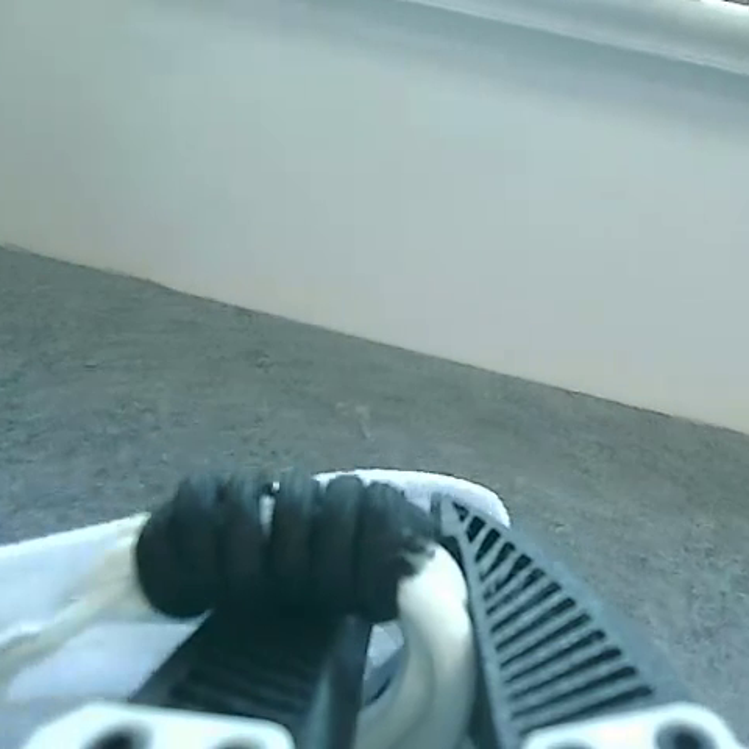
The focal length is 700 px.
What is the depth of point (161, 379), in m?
0.468
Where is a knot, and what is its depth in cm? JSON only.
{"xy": [284, 543], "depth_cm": 10.0}
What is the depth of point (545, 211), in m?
0.482
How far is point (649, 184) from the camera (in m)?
0.470
